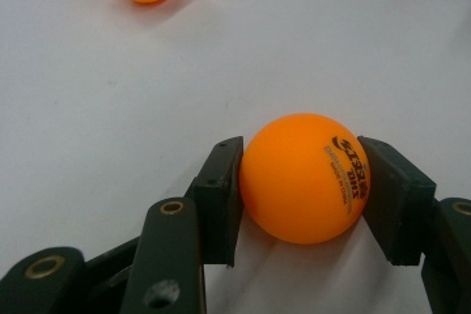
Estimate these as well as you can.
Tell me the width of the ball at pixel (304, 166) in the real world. Approx. 1.3 inches.
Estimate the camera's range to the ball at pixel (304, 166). Approx. 2.6 inches.
